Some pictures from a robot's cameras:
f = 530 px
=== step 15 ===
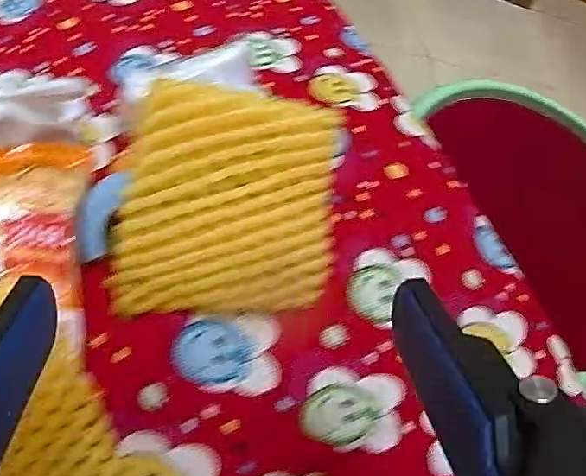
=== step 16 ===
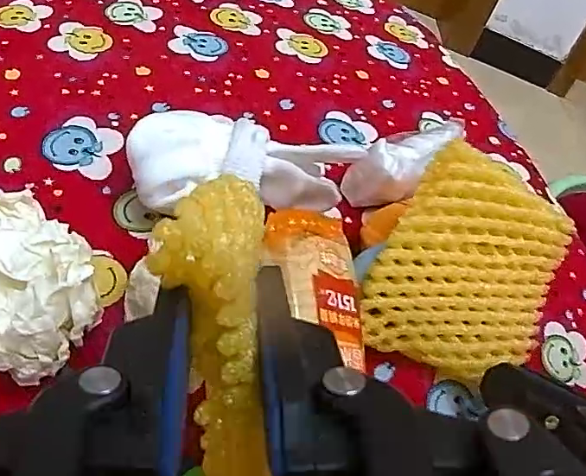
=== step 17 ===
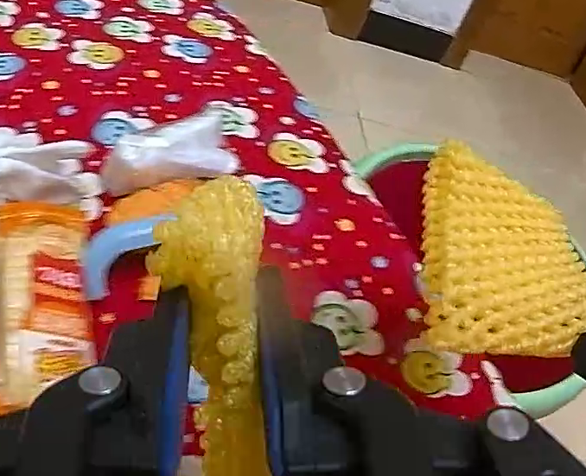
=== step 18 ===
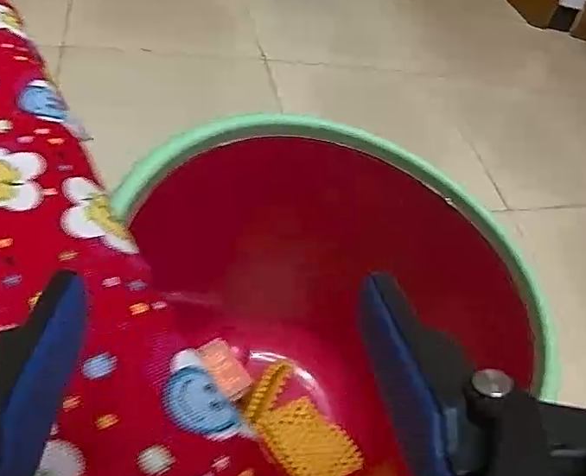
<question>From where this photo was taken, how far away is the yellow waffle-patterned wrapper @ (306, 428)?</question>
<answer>around 431 millimeters</answer>
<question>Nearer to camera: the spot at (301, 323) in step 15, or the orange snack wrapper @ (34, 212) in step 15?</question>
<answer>the orange snack wrapper @ (34, 212) in step 15</answer>
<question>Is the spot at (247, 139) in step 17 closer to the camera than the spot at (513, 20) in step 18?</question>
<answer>yes</answer>
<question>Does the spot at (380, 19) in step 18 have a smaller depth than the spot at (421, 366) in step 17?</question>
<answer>no</answer>
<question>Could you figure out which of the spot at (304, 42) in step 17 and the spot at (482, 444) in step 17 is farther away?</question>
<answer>the spot at (304, 42) in step 17</answer>
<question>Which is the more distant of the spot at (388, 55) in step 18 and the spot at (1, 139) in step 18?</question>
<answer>the spot at (388, 55) in step 18</answer>
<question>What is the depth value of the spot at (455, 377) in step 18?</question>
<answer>around 86 millimeters</answer>
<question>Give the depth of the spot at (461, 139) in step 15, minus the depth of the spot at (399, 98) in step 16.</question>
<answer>64 millimeters</answer>
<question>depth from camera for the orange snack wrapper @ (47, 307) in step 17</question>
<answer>around 183 millimeters</answer>
